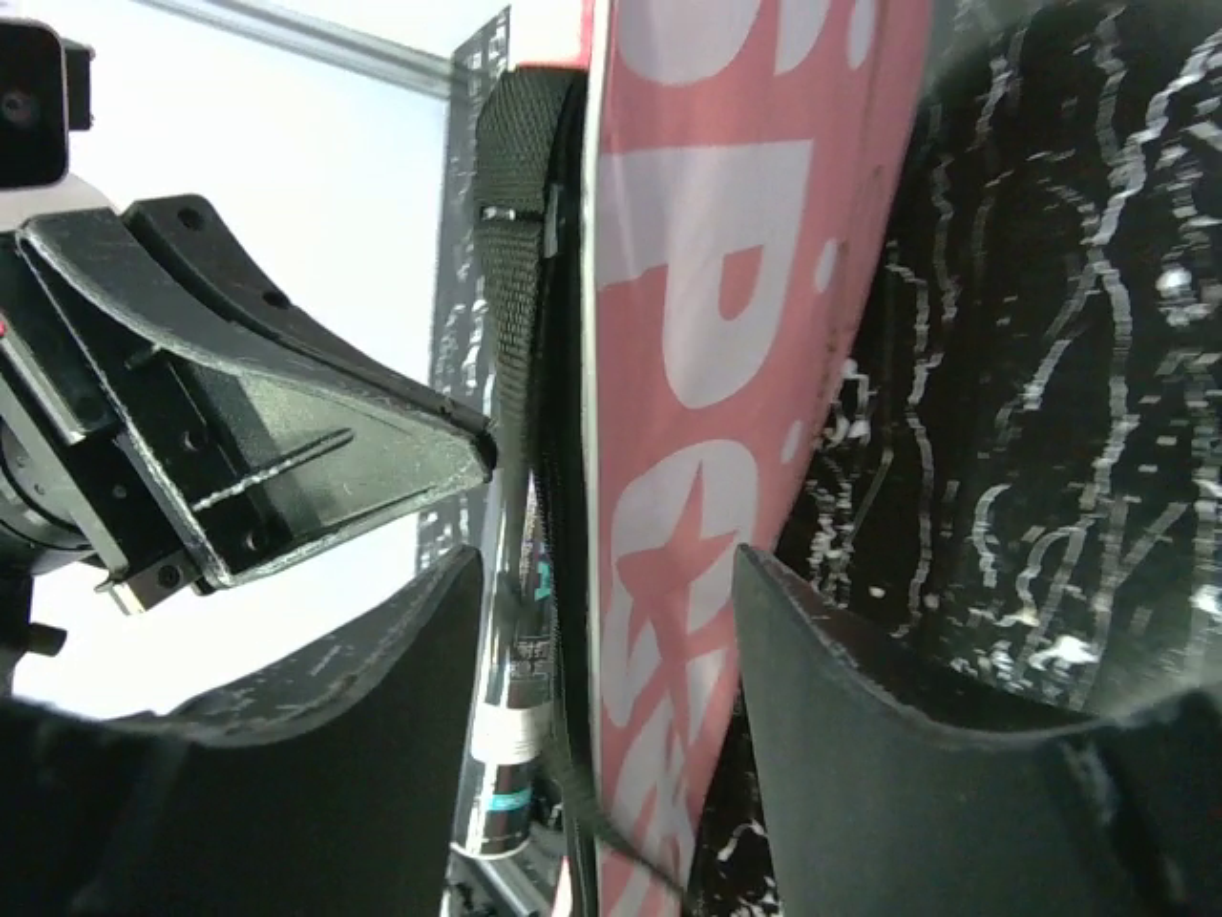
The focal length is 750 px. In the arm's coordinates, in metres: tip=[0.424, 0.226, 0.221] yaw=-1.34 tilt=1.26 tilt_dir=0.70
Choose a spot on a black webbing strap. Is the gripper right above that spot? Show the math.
Black webbing strap: pixel (520, 119)
Going straight down, the gripper lands at: (1081, 564)
Gap right in the picture ≈ 0.014 m, ignoring height (the point only appears left of the landing spot because of the viewpoint)
Gap up in the picture ≈ 0.078 m
Picture right, in the arm's axes = (cos(yaw), sin(yaw)) = (cos(-1.34), sin(-1.34)) = (0.229, -0.973)
Picture up, in the arm's axes = (-sin(yaw), cos(yaw)) = (0.973, 0.229)
Move = gap right · picture right + gap up · picture up = 0.014 · (0.229, -0.973) + 0.078 · (0.973, 0.229) = (0.079, 0.004) m
Target = tip + move = (0.424, 0.226) + (0.079, 0.004) = (0.503, 0.230) m
Distance to move = √(0.079² + 0.004²) = 0.079 m
Lined up (within 0.02 m)? 0.079 ≥ 0.02, so no
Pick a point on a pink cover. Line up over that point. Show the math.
Pink cover: pixel (694, 96)
Going straight down, the gripper lands at: (1081, 564)
Gap right in the picture ≈ 0.016 m, ignoring height (the point only appears left of the landing spot because of the viewpoint)
Gap up in the picture ≈ 0.098 m
Picture right, in the arm's axes = (cos(yaw), sin(yaw)) = (cos(-1.34), sin(-1.34)) = (0.229, -0.973)
Picture up, in the arm's axes = (-sin(yaw), cos(yaw)) = (0.973, 0.229)
Move = gap right · picture right + gap up · picture up = 0.016 · (0.229, -0.973) + 0.098 · (0.973, 0.229) = (0.099, 0.007) m
Target = tip + move = (0.424, 0.226) + (0.099, 0.007) = (0.523, 0.233) m
Distance to move = √(0.099² + 0.007²) = 0.099 m
Already lined up (within 0.02 m)? 0.099 ≥ 0.02, so no
